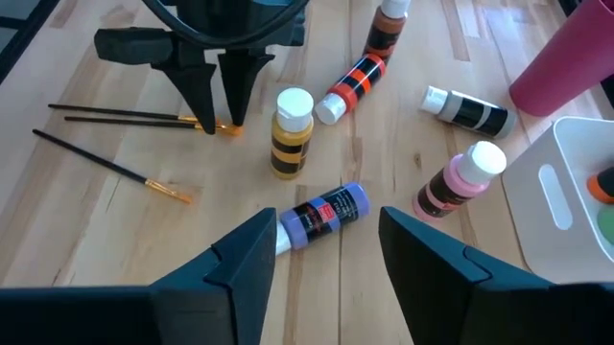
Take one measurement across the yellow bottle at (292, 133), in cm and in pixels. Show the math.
Real size ~ 3.1 cm
Opposite edges: (272, 132), (311, 134)
Size in pixels = sqrt((311 - 272)**2 + (134 - 132)**2) = 39 px
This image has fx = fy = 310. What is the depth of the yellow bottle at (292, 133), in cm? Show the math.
Depth = focal length * real size / size in pixels = 310 * 3.1 / 39 = 24.6 cm
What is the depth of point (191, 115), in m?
0.33
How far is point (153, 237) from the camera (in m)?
0.27
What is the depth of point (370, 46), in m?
0.36
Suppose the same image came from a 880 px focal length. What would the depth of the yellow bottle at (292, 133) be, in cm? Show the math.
Depth = focal length * real size / size in pixels = 880 * 3.1 / 39 = 69.9 cm
